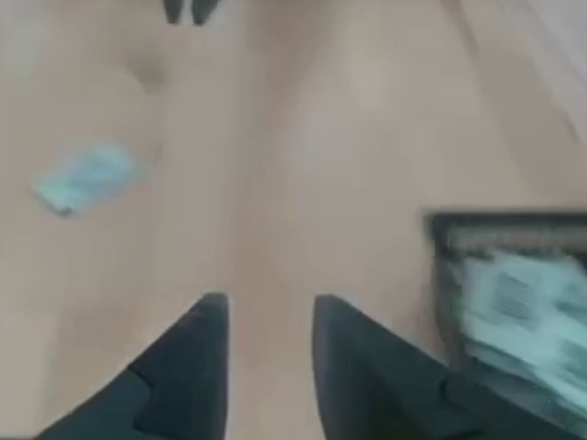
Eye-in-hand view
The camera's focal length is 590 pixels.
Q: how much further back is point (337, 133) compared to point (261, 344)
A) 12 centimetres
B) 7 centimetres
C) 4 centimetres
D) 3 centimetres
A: A) 12 centimetres
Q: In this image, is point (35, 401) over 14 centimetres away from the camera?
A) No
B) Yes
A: B) Yes
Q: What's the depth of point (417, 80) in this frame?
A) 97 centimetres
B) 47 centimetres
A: B) 47 centimetres
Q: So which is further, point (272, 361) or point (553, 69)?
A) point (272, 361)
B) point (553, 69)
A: B) point (553, 69)
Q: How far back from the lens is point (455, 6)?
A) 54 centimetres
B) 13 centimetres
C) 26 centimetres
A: A) 54 centimetres
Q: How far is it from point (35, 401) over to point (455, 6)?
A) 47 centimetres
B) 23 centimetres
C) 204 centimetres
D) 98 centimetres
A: A) 47 centimetres
